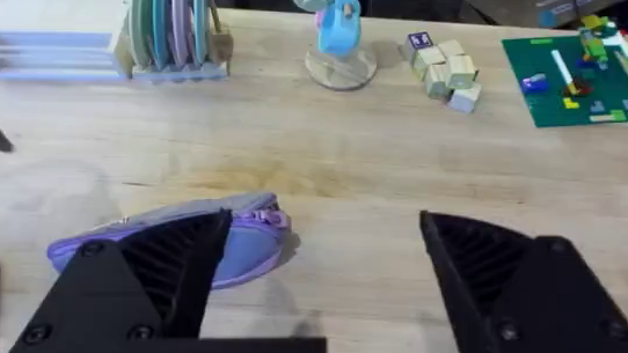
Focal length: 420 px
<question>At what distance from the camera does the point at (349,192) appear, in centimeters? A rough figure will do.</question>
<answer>50 cm</answer>
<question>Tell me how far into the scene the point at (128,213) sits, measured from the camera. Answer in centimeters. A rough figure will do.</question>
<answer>49 cm</answer>
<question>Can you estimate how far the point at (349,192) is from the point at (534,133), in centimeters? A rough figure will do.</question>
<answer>26 cm</answer>
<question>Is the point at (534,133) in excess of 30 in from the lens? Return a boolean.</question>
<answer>False</answer>
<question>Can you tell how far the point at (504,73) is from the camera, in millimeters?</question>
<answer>598 mm</answer>
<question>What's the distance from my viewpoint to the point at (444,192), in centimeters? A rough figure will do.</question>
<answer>51 cm</answer>
